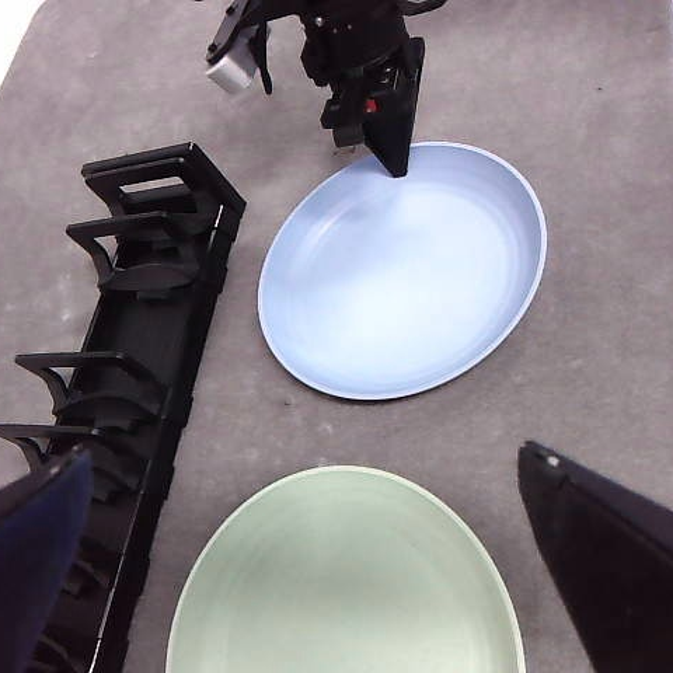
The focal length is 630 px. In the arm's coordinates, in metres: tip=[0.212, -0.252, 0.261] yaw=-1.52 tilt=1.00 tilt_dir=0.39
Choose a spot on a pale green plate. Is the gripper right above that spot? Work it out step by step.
Pale green plate: at (344, 568)
Where the gripper would land: (542, 622)
Error right in the picture ≈ -0.103 m
Error up in the picture ≈ 0.035 m
Picture right, in the arm's axes = (cos(yaw), sin(yaw)) = (cos(-1.52), sin(-1.52)) = (0.051, -0.999)
Picture up, in the arm's axes = (-sin(yaw), cos(yaw)) = (0.999, 0.051)
Move = error right · picture right + error up · picture up = -0.103 · (0.051, -0.999) + 0.035 · (0.999, 0.051) = (0.030, 0.105) m
New position = tip + move = (0.212, -0.252) + (0.030, 0.105) = (0.242, -0.147) m
Distance to move = √(0.030² + 0.105²) = 0.109 m
Lined up (within 0.02 m)? 0.109 ≥ 0.02, so no
